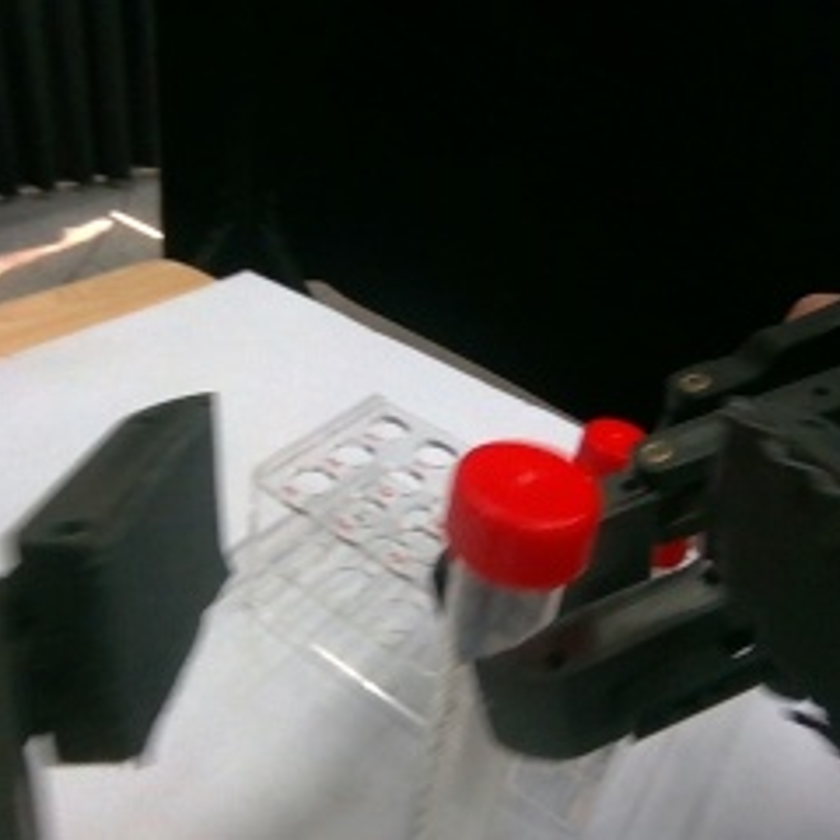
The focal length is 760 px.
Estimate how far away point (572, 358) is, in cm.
106.4
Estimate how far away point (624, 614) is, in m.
0.111
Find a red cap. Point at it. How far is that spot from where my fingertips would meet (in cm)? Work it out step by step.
Where the fingertips would meet: pixel (460, 472), depth ≈ 11.4 cm
Red cap: pixel (526, 498), depth ≈ 10.4 cm
Ahead = object depth - fingertip depth = 10.4 - 11.4 = -1.0 cm
Right of the fingertips ≈ 0.8 cm
Down from the fingertips ≈ 0.3 cm
Distance = sqrt(ahead^2 + right^2 + down^2) = sqrt((-1.0)^2 + 0.8^2 + 0.3^2) = 1.3 cm
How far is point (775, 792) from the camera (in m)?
0.281
